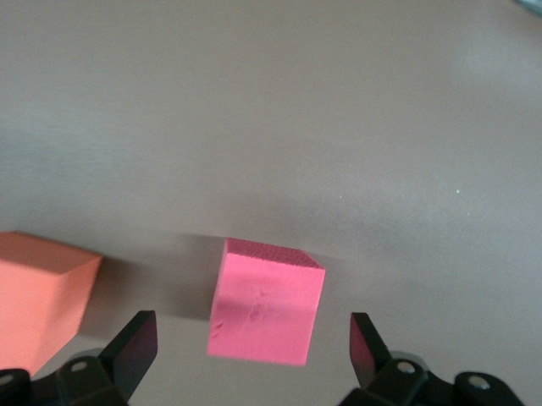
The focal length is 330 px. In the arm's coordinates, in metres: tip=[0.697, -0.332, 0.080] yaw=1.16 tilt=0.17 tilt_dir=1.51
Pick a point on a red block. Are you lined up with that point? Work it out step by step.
Red block: at (267, 301)
Where the gripper would land: (249, 313)
Error right in the picture ~ 0.010 m
Error up in the picture ~ 0.007 m
Picture right, in the arm's axes = (cos(yaw), sin(yaw)) = (cos(1.16), sin(1.16)) = (0.399, 0.917)
Picture up, in the arm's axes = (-sin(yaw), cos(yaw)) = (-0.917, 0.399)
Move = error right * picture right + error up * picture up = 0.010 * (0.399, 0.917) + 0.007 * (-0.917, 0.399) = (-0.002, 0.012) m
Target = tip + move = (0.697, -0.332) + (-0.002, 0.012) = (0.695, -0.320) m
Length of the move = sqrt((-0.002)**2 + 0.012**2) = 0.012 m
Lined up (within 0.02 m)? 0.012 < 0.02, so yes
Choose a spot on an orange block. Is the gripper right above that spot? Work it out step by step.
Orange block: at (38, 292)
Where the gripper would land: (249, 313)
Error right in the picture ~ -0.111 m
Error up in the picture ~ 0.019 m
Picture right, in the arm's axes = (cos(yaw), sin(yaw)) = (cos(1.16), sin(1.16)) = (0.399, 0.917)
Picture up, in the arm's axes = (-sin(yaw), cos(yaw)) = (-0.917, 0.399)
Move = error right * picture right + error up * picture up = -0.111 * (0.399, 0.917) + 0.019 * (-0.917, 0.399) = (-0.062, -0.094) m
Target = tip + move = (0.697, -0.332) + (-0.062, -0.094) = (0.635, -0.426) m
Length of the move = sqrt((-0.062)**2 + (-0.094)**2) = 0.113 m
Lined up (within 0.02 m)? 0.113 >= 0.02, so no
